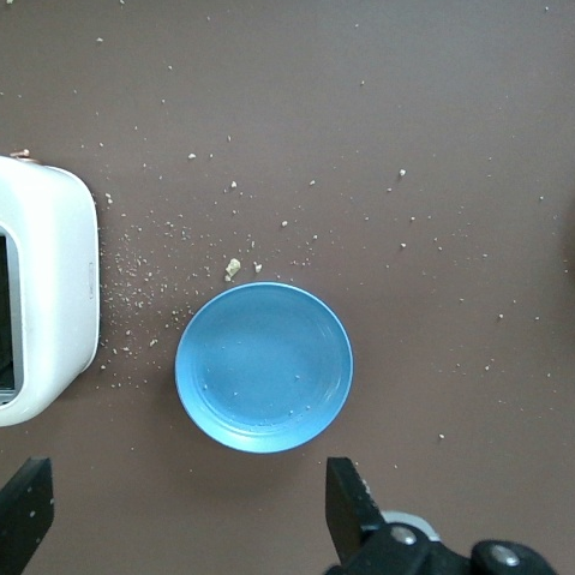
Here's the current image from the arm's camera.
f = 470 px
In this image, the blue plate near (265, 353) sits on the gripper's right.
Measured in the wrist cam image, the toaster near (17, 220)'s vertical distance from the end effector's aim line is 10.0 cm up.
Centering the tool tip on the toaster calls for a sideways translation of 14.5 cm left.
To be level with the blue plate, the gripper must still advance 36.9 cm.
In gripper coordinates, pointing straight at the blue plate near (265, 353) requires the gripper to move down.
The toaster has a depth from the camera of 35.3 cm.
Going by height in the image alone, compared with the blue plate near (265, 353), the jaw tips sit lower.
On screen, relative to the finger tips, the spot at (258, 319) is higher.
